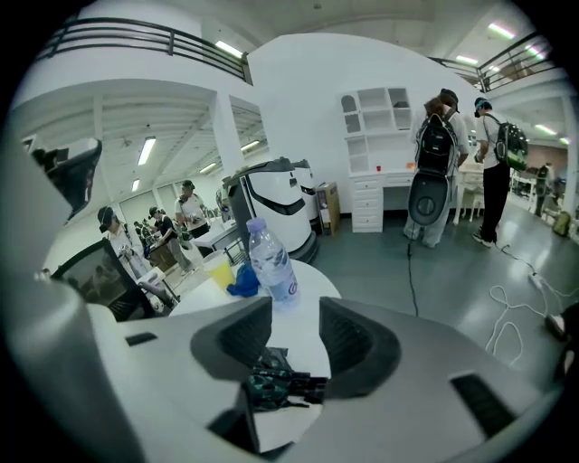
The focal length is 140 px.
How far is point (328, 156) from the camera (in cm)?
190.4
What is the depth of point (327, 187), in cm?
159.0
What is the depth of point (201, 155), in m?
3.69
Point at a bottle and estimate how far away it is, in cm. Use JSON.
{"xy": [268, 254], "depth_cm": 21.5}
